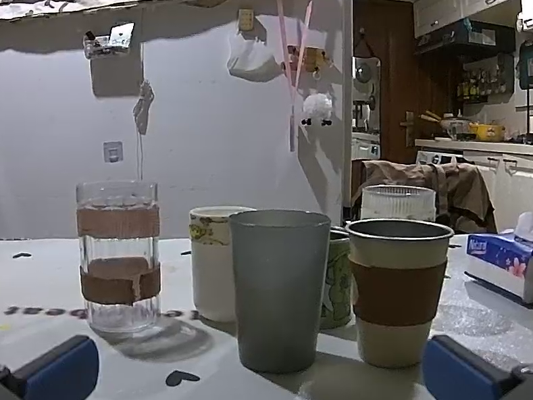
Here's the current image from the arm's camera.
Does the grey metal cup at pixel <278, 247> measure over 0.03 metres across?

yes

How do I get the grey metal cup at pixel <278, 247> to the location of the white cup at pixel <211, 235>? Answer in camera directions: left/right, up/down, forward/back. (Unit: m) Count left and down and forward as positive.

[0.058, -0.004, 0.102]

